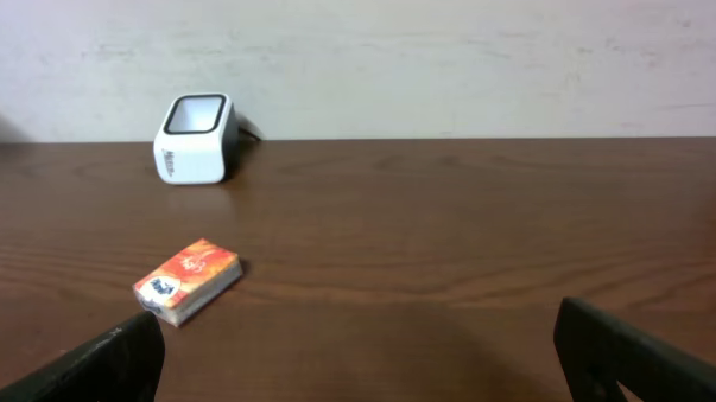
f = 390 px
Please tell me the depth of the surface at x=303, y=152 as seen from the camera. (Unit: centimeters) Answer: 57.4
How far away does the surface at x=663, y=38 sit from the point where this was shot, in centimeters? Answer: 51.8
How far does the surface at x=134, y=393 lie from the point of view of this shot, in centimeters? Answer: 8.3
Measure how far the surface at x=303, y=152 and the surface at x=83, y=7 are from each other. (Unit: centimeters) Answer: 36.7
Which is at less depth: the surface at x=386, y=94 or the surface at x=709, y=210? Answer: surface at x=709, y=210
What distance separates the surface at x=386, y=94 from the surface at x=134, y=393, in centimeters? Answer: 53.8
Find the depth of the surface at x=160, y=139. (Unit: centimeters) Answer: 47.4
